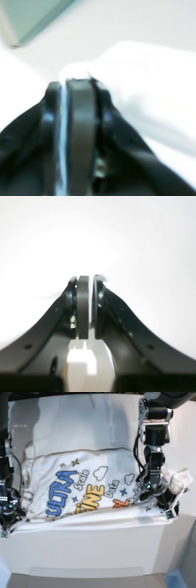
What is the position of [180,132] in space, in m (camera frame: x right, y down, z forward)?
(0.054, 0.024, 0.183)

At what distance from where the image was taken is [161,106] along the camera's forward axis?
19.7 cm

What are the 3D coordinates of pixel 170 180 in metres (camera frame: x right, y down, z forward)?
(0.019, 0.022, 0.071)

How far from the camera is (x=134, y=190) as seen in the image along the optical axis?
7.7 centimetres

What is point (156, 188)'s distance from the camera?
6.8 centimetres

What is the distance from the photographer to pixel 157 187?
0.068m

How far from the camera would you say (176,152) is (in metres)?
0.174

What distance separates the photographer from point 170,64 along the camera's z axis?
0.216 meters

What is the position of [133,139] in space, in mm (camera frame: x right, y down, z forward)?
(11, 14, 88)

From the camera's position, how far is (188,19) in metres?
0.257

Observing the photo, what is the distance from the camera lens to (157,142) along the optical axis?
18.3 cm

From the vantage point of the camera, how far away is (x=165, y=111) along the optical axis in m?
0.195
